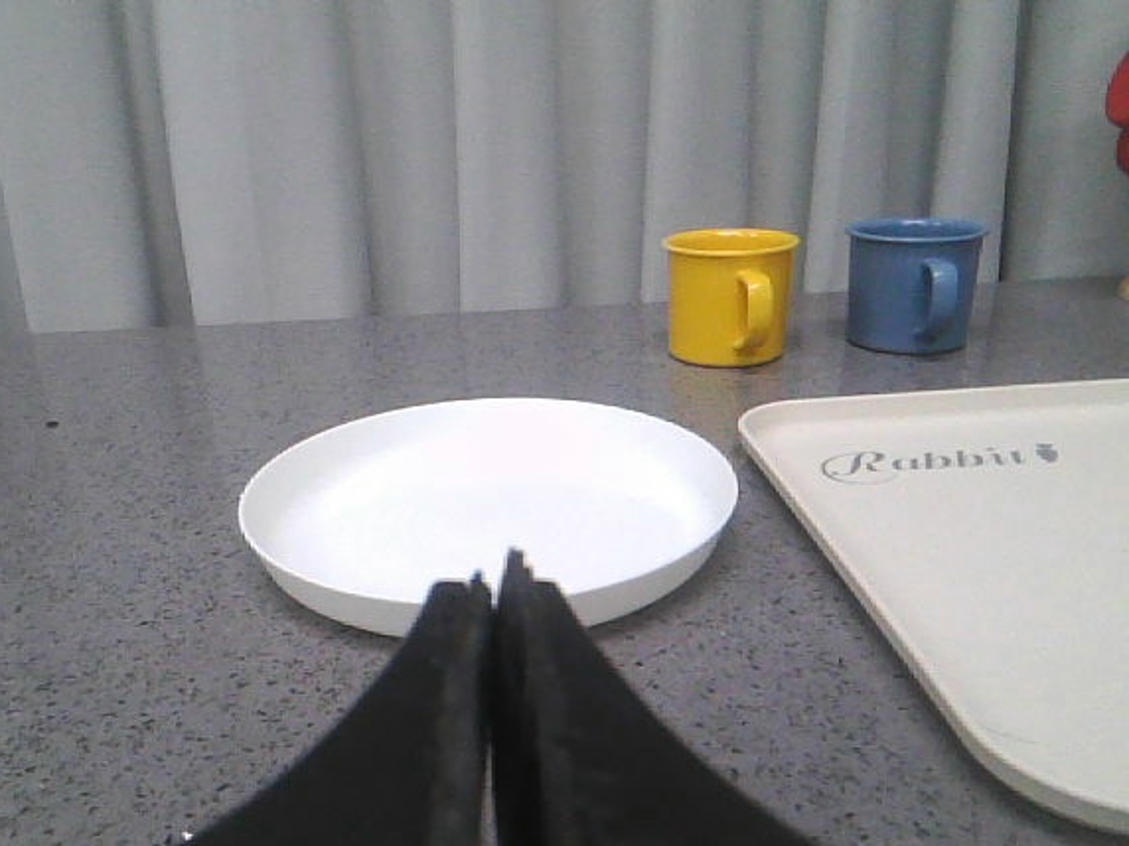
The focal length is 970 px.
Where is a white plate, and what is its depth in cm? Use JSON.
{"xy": [488, 501], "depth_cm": 40.7}
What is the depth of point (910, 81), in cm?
68.6
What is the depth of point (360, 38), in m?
0.678
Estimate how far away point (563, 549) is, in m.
0.362
